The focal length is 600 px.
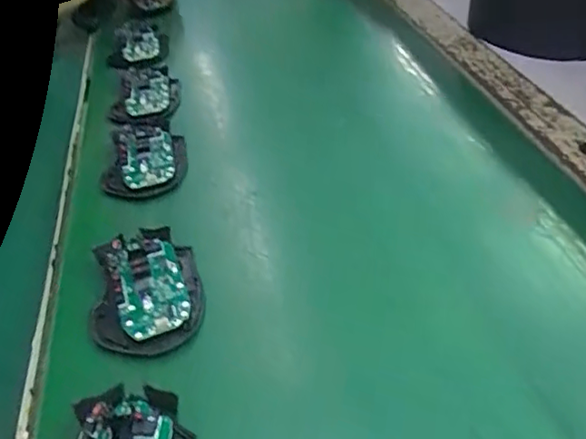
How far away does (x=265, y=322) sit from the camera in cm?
166.8

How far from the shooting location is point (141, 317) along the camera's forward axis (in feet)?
1.33

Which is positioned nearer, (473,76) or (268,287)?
(473,76)

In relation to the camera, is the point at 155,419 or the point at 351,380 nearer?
the point at 155,419

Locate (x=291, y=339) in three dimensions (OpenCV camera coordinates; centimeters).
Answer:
(-0.4, 32.4, 163.1)

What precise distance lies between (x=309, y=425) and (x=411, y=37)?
1.09 metres

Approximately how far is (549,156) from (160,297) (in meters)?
0.36

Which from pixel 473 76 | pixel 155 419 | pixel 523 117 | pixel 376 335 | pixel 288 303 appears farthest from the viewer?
pixel 288 303

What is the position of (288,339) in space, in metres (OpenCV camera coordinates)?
(-0.011, 0.325, 1.636)

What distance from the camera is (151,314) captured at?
15.97 inches

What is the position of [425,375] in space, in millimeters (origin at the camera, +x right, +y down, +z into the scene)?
(299, 352, 1359)

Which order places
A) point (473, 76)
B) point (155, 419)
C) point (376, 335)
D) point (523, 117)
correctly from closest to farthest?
point (155, 419)
point (523, 117)
point (473, 76)
point (376, 335)

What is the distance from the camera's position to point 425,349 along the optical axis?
50.88 inches

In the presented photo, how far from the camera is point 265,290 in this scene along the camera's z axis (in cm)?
164.2

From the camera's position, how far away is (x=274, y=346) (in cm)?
165.5

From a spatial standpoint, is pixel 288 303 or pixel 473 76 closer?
pixel 473 76

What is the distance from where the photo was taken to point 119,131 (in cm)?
63.8

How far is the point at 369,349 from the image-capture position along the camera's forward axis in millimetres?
1485

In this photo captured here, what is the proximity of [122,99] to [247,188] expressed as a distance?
0.84 m

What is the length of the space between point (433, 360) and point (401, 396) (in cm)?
17.2

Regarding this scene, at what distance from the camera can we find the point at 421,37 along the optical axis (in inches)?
33.03

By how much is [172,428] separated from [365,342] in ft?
3.85

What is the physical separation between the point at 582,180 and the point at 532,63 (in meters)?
0.27
